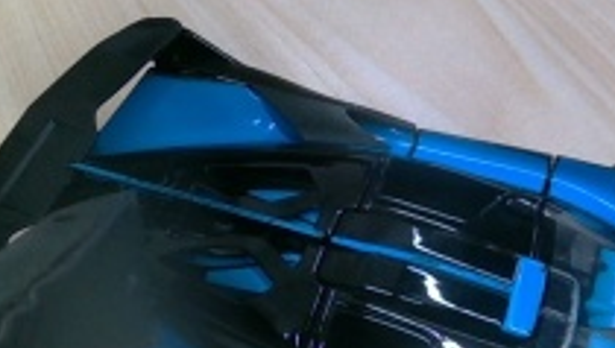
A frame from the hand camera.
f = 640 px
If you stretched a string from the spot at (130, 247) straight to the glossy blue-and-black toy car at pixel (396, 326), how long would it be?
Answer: That's roughly 3.6 centimetres.
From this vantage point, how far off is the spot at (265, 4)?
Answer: Its depth is about 17.2 centimetres.
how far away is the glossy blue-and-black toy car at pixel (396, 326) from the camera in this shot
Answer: Close to 8.5 centimetres.
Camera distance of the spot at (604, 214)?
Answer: Approximately 9.9 centimetres.
